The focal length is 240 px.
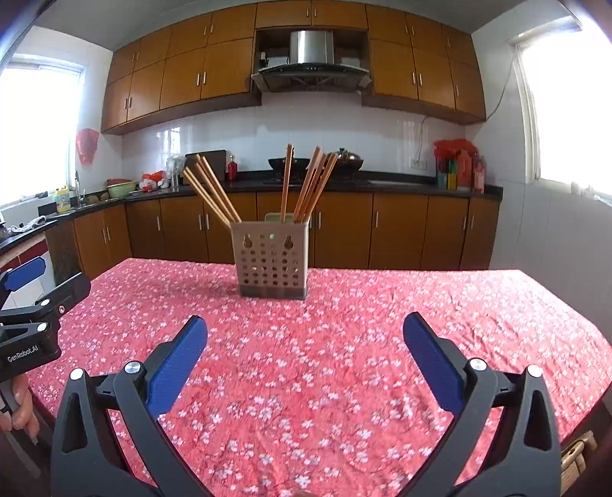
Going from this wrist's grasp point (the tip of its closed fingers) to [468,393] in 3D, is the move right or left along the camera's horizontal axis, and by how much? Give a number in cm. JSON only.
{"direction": "right", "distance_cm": 5.2}

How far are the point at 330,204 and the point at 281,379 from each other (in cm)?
134.8

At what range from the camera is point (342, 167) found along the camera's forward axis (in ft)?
5.351

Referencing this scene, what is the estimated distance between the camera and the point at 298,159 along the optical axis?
1588mm

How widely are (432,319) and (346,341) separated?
16.6 centimetres

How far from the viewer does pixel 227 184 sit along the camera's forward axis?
1670 millimetres

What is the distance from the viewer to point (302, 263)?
1.328 ft

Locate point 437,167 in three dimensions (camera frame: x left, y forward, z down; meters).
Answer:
(-1.224, 1.863, -0.753)

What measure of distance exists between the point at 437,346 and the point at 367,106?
2.221m

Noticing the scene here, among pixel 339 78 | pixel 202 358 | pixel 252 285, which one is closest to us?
pixel 202 358

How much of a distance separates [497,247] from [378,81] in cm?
165.5

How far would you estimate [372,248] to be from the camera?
1596mm

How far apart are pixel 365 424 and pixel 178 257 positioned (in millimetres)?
1780

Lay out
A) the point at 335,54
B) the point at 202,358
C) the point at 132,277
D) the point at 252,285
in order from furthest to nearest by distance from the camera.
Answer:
the point at 335,54, the point at 132,277, the point at 252,285, the point at 202,358

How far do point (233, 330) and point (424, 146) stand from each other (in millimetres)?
2260

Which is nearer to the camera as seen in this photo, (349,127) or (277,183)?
(277,183)

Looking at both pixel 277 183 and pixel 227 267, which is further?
pixel 277 183

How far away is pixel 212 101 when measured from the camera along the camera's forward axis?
152.4 cm

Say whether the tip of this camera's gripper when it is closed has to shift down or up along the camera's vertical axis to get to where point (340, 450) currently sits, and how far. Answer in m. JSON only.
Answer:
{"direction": "down", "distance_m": 0.149}

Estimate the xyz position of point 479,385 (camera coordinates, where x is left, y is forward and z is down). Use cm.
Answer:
(-5.5, 5.0, 4.3)

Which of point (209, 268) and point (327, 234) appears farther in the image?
point (327, 234)

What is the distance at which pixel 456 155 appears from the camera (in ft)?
5.364

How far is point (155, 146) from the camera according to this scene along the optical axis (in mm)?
1906

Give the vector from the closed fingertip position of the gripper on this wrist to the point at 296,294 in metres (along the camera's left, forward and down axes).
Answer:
(0.018, 0.297, 0.048)

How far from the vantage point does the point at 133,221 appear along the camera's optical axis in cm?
154.9

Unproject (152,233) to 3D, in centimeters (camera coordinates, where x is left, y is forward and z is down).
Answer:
(120.6, 157.7, -11.9)

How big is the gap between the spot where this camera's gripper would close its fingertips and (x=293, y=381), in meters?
0.166
